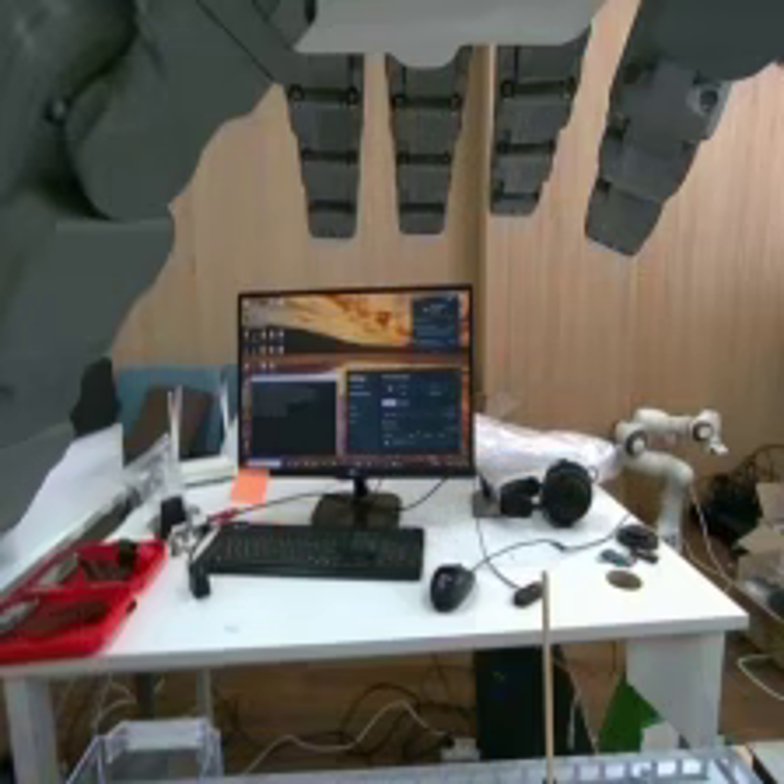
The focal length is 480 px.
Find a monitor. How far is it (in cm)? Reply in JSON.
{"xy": [355, 383], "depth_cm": 105.2}
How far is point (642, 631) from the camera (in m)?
0.73
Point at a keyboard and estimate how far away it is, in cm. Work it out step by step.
Pixel: (313, 551)
Edges: (208, 547), (422, 554)
Apparent size = sqrt((422 - 208)**2 + (554 - 547)**2) = 214 px
Actual size ~ 41.9 cm
Depth = focal length * actual size / apparent size = 480 * 41.9 / 214 = 94.0 cm
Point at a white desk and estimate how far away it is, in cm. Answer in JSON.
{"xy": [575, 603], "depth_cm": 77.9}
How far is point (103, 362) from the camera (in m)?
1.20
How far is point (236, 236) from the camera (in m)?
2.59
